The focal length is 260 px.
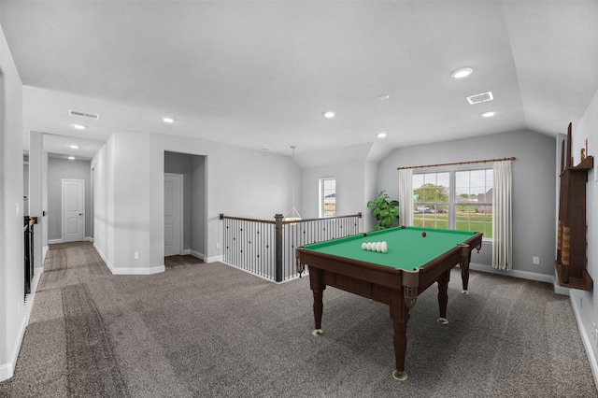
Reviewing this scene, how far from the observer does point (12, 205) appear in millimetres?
2193

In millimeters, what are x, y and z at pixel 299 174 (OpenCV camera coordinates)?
(14, -737, 7680)

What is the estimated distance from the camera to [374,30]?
184 cm

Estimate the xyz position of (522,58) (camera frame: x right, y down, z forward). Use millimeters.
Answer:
(1815, -1141, 2094)

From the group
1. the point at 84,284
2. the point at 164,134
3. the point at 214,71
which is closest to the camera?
the point at 214,71

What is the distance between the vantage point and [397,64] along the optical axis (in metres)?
2.32

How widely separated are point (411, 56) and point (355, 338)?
103 inches

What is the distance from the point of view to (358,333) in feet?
8.62

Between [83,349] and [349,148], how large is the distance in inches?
212

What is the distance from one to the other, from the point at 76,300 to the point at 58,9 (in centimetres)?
347

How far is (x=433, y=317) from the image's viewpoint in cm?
296

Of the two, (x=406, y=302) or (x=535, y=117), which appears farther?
(x=535, y=117)

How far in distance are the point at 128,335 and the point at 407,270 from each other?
2.73 m

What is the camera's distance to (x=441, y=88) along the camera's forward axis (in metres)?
2.81

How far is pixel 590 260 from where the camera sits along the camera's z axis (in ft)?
7.88

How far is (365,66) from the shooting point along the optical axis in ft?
7.75

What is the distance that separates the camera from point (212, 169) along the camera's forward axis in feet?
18.5

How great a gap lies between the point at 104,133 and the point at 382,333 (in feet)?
18.3

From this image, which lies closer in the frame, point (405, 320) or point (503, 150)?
point (405, 320)

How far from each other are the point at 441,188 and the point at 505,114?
2063mm

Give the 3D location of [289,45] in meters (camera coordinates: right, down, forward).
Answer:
(-0.08, -1.22, 2.04)

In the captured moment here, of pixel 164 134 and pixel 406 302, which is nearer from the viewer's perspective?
pixel 406 302

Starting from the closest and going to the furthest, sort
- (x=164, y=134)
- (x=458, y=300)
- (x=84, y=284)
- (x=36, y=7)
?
(x=36, y=7) → (x=458, y=300) → (x=84, y=284) → (x=164, y=134)
